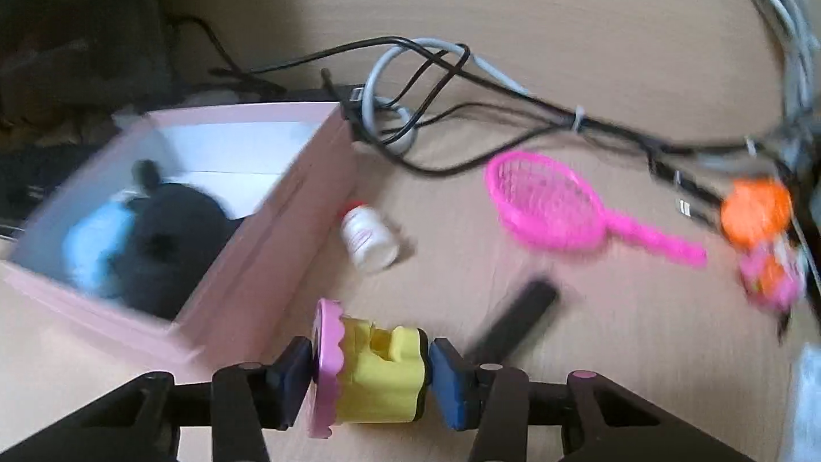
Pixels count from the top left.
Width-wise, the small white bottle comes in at 2.7 cm.
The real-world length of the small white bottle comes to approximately 4.4 cm.
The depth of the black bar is 19.9 cm.
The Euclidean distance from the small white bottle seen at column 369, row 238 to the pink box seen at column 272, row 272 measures 6.0 cm.
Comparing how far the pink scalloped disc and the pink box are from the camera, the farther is the pink box.
